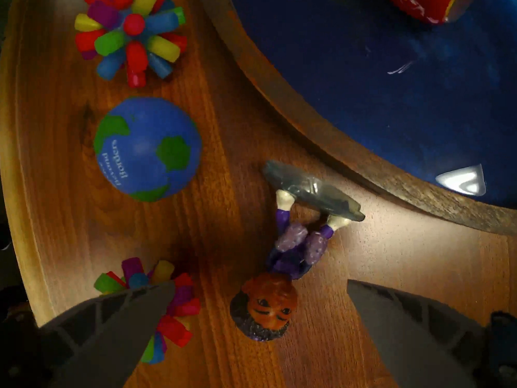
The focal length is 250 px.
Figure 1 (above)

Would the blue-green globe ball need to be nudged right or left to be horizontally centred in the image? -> right
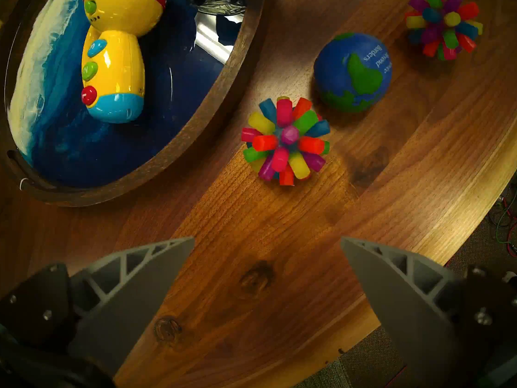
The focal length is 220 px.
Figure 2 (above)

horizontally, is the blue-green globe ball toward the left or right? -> right
